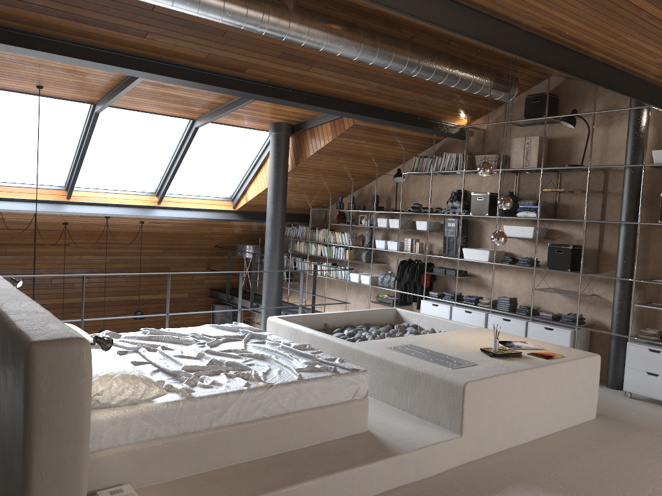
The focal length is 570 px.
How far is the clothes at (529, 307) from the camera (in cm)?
692.0
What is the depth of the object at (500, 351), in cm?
481.9
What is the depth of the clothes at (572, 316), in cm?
645.6
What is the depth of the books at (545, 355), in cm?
487.3
